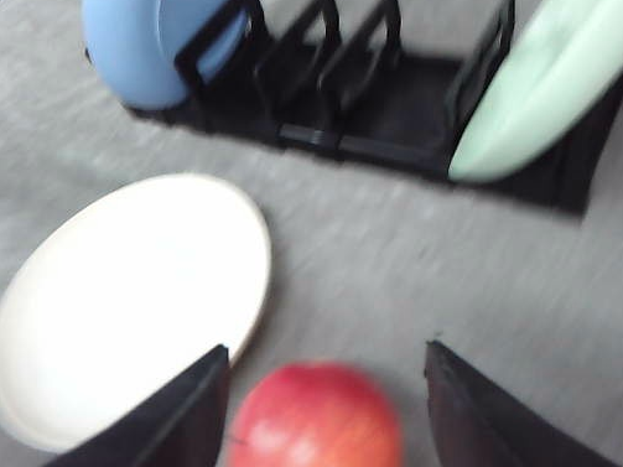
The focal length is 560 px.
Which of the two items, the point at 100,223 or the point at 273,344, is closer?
the point at 273,344

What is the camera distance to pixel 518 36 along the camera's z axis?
0.451 meters

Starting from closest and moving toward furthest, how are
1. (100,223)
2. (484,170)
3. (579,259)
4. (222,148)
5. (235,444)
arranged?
(235,444), (484,170), (579,259), (100,223), (222,148)

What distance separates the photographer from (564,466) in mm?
75

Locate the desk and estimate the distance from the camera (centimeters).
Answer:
(415, 266), 34.5 centimeters

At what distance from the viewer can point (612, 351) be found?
290mm

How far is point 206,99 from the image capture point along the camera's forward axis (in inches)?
17.16

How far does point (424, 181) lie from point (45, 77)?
41.4 cm

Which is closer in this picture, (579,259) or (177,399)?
(177,399)

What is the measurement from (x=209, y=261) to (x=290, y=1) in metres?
0.315

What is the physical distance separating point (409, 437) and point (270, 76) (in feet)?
0.813

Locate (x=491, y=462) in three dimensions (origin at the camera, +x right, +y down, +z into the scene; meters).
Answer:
(0.027, 0.035, 0.085)

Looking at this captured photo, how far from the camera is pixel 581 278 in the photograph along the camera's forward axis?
0.318 m

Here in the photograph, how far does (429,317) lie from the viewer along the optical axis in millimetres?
322

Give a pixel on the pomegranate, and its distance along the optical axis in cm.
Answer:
[315,447], 22.9 cm

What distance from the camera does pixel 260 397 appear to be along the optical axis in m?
0.252

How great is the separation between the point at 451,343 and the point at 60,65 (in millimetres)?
492

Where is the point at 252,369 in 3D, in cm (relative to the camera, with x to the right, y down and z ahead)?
(-3.4, 7.9, 32.6)

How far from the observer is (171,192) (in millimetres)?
428
